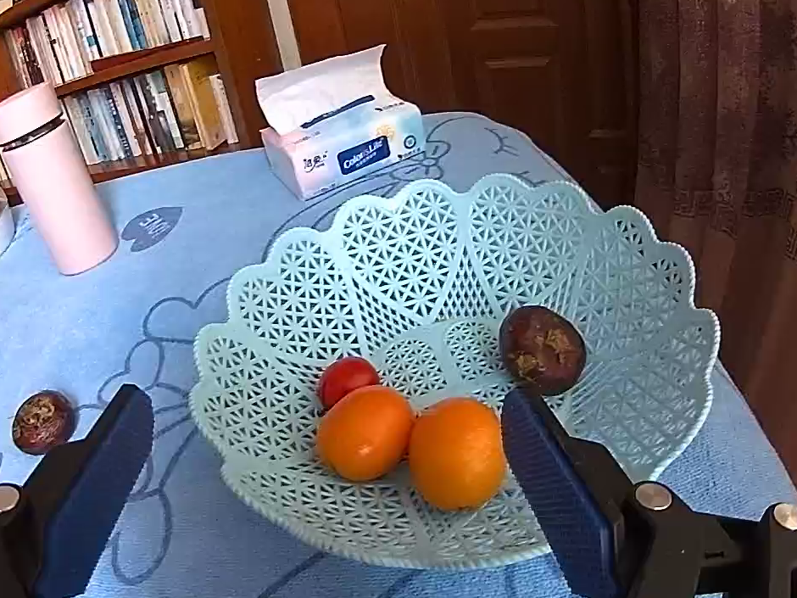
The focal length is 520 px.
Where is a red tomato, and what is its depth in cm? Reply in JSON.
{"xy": [349, 373], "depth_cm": 22.8}
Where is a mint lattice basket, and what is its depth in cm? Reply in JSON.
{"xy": [410, 282], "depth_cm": 28.6}
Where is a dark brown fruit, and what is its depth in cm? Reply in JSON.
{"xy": [542, 347], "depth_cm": 20.3}
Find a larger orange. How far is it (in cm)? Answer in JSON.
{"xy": [457, 461], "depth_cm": 16.6}
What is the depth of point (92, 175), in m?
1.343
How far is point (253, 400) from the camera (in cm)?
22.2
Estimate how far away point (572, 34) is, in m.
0.961
